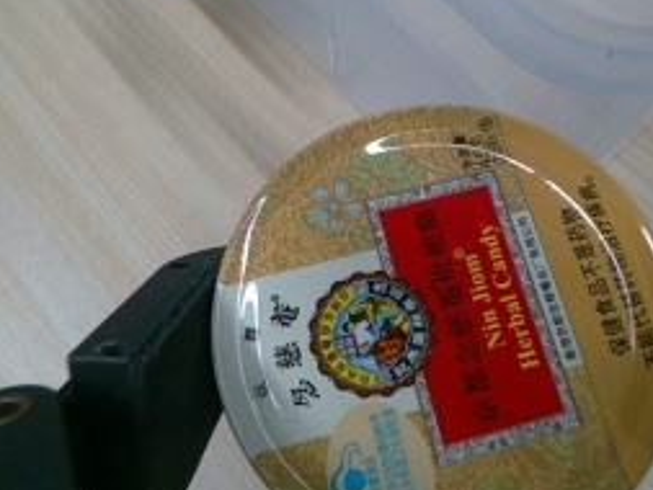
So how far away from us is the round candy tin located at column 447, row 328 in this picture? Approximately 0.071 meters
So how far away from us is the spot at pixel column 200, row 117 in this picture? Approximately 0.221 meters
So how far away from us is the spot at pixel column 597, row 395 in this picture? Approximately 0.067 meters
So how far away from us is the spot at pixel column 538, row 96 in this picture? Approximately 0.219 meters
